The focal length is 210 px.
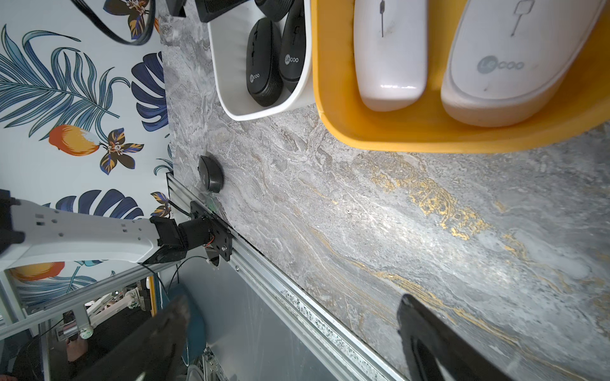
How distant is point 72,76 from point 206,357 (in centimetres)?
85.7

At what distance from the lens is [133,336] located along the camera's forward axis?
70 millimetres

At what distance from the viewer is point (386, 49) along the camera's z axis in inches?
6.36

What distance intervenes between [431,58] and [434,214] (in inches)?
4.80

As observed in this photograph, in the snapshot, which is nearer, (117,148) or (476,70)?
(476,70)

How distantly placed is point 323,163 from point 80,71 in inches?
25.40

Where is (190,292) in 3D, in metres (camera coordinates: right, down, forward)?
(-0.372, 0.347, 0.748)

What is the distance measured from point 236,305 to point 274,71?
48.4 cm

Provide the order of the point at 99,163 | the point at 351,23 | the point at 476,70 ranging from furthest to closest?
the point at 99,163, the point at 351,23, the point at 476,70

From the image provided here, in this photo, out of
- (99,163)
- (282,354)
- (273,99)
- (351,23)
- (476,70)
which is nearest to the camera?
(476,70)

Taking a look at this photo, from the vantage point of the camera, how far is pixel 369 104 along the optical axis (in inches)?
7.38

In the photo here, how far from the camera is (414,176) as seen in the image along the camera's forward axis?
197 millimetres

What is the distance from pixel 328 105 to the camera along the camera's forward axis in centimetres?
16.8

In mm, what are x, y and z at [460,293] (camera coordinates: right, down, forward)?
(145, 88, 188)

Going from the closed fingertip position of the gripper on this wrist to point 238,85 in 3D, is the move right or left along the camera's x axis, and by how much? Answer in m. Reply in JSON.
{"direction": "left", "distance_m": 0.078}

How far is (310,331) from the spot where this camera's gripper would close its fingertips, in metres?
0.295

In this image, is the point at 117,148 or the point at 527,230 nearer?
the point at 527,230

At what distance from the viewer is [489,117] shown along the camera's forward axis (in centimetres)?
13.5

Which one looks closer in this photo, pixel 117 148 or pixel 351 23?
pixel 351 23

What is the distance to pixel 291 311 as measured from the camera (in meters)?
0.365

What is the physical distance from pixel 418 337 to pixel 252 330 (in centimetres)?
48.9

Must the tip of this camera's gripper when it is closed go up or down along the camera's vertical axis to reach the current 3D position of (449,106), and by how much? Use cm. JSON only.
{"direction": "up", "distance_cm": 10.2}

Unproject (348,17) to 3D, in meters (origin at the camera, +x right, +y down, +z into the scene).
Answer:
(0.045, -0.135, 0.181)

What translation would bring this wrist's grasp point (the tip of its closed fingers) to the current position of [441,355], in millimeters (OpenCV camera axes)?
(47, 1, -26)

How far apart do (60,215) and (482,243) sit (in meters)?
0.488

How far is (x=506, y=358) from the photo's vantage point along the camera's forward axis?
174 millimetres

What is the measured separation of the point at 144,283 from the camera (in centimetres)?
77.4
